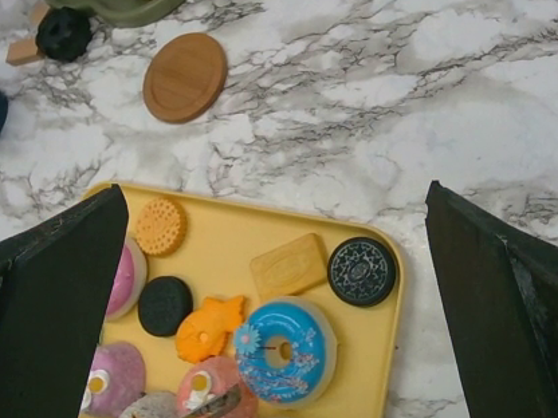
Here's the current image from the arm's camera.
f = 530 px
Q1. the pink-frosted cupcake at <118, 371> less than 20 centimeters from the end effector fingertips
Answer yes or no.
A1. no

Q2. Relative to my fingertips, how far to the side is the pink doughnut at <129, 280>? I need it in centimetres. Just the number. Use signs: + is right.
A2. -12.4

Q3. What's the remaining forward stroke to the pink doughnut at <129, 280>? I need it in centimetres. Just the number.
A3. 9.7

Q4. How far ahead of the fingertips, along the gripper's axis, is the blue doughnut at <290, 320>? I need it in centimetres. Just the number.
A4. 4.5

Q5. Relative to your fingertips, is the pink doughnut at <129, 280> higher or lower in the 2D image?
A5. lower

